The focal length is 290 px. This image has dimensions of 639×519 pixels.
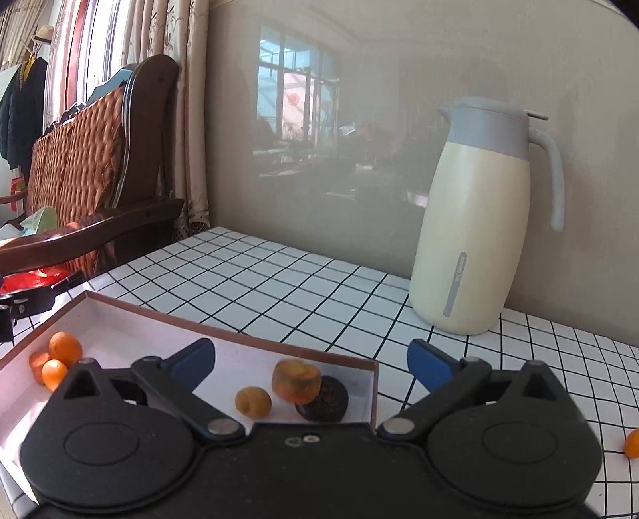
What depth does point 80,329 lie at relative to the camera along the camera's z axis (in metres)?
0.26

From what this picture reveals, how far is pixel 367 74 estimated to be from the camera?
0.39 meters

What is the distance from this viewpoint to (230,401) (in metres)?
0.23

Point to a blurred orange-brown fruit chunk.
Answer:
(295, 380)

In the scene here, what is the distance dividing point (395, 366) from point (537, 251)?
28.8cm

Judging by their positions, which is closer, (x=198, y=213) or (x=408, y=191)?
(x=408, y=191)

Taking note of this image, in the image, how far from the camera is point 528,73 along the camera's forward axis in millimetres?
263

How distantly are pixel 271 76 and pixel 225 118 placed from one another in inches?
5.73

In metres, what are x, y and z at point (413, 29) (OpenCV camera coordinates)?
(0.154, -0.367, 0.322)

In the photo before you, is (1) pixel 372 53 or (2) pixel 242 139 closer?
(1) pixel 372 53

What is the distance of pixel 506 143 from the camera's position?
23.5 centimetres

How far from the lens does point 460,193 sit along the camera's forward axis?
0.905 feet

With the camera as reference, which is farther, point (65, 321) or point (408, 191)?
point (408, 191)

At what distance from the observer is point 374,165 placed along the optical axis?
0.45 metres

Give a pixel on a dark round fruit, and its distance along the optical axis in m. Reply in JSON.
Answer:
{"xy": [325, 404], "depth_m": 0.208}

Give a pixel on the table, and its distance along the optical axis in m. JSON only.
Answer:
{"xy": [279, 287], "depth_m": 0.411}

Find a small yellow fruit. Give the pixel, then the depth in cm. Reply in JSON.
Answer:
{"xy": [251, 402], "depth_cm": 20.2}

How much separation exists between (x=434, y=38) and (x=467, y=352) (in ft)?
1.44

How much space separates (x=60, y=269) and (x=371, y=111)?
0.82 metres

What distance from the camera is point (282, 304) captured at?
0.38m

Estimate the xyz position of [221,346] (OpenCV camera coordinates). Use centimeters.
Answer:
(-8.0, 6.6, 24.7)
